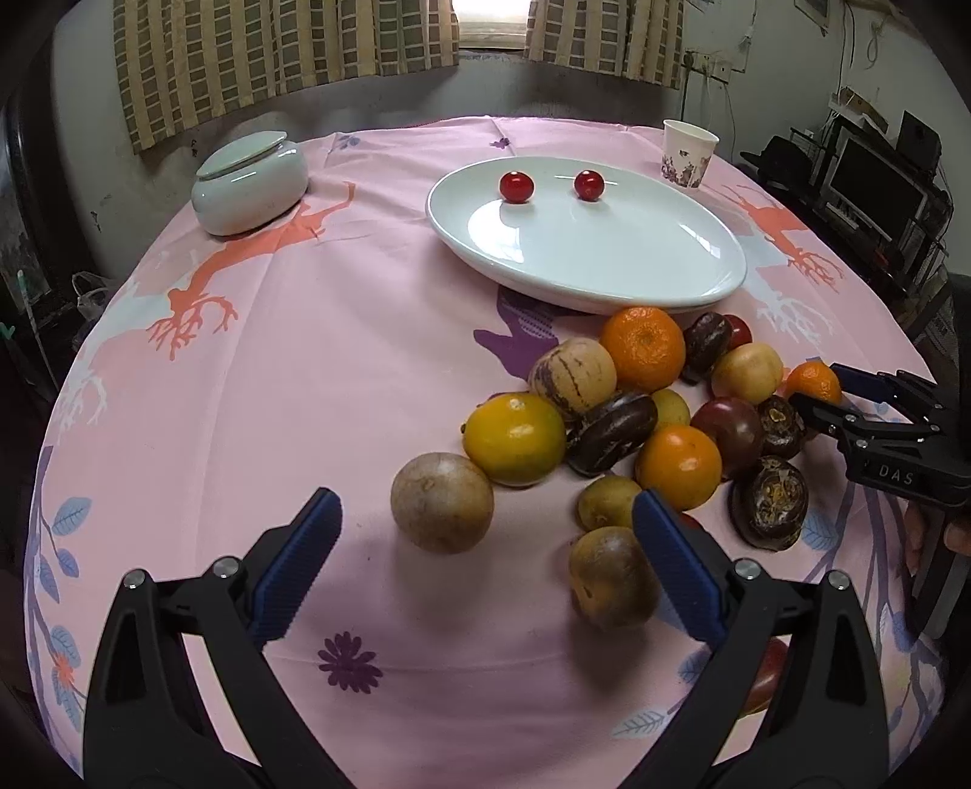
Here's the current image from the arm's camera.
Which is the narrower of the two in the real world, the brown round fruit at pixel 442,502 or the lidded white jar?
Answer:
The brown round fruit.
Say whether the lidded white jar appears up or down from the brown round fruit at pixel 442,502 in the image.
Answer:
Up.
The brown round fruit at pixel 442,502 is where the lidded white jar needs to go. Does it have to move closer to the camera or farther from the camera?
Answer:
Closer.
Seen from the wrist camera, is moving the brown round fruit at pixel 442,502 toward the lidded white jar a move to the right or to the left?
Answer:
Left.
